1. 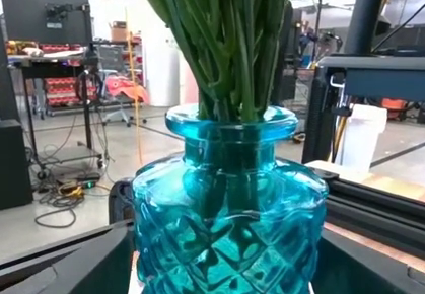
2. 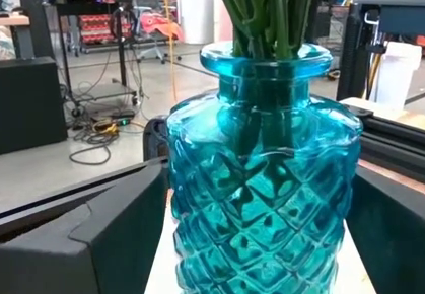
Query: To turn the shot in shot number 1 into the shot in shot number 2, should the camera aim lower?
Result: yes
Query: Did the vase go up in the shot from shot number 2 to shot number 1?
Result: no
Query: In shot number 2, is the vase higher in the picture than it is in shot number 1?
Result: yes
